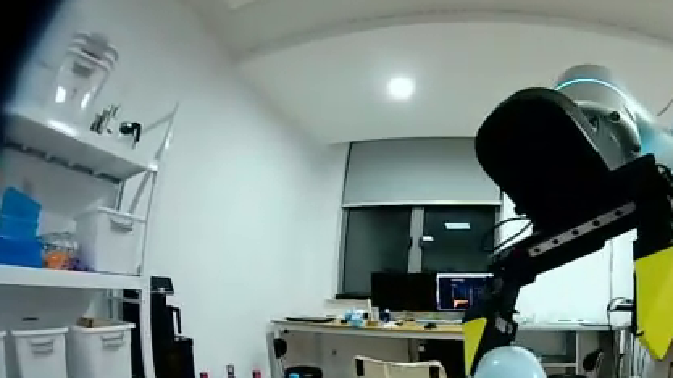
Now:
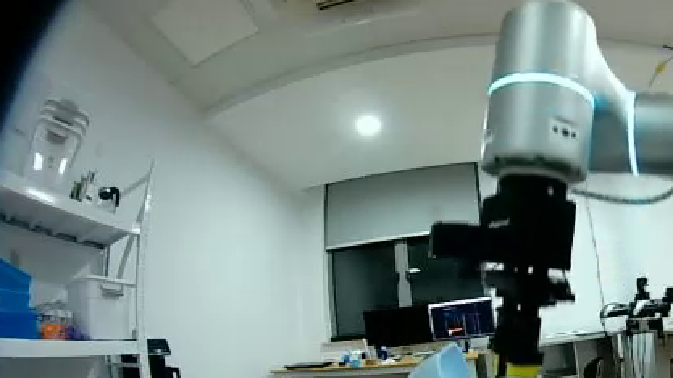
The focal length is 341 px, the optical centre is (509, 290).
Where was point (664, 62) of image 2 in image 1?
out of view
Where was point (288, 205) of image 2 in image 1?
[310, 159]
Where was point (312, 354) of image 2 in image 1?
[315, 308]
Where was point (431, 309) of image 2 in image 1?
[439, 278]
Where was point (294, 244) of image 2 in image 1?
[311, 198]
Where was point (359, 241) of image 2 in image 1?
[376, 202]
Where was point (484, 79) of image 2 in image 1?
[523, 57]
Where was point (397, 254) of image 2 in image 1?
[413, 220]
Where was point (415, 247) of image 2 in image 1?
[432, 215]
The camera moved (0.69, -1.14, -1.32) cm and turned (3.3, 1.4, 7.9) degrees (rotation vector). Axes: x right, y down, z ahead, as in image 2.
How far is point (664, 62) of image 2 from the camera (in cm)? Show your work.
In image 1: out of view, so can't triangulate
Depth ≈ 177.8 cm
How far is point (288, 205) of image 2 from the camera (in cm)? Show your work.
In image 1: (310, 159)
Lens distortion: too large to triangulate
Depth ≈ 274.8 cm
